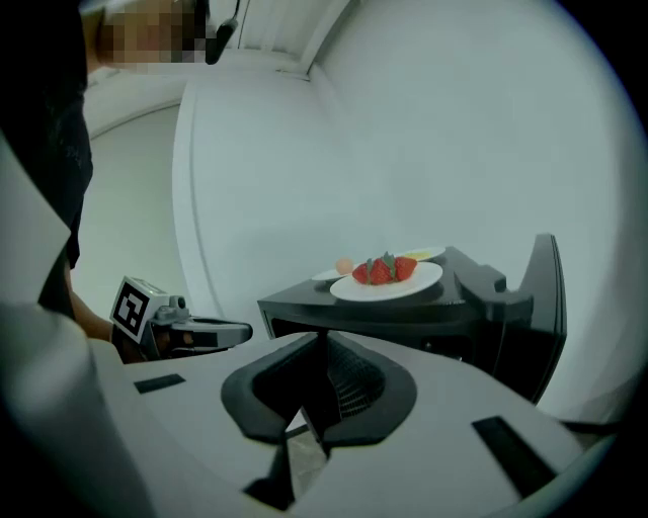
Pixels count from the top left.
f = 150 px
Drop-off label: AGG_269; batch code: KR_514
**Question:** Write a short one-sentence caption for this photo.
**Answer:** A gripper faces a dark surface holding red strawberries on a white plate, while a person stands to the left.

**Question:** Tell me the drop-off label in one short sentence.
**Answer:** The drop-off label is AGG_269.

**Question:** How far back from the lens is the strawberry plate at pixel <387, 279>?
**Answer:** Roughly 19.0 cm

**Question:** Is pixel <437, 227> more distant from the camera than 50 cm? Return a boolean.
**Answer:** True

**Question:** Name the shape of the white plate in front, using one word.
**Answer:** Round

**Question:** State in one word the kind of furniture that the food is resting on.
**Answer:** Table

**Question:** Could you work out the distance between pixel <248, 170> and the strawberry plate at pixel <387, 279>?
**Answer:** Roughly 82.1 cm

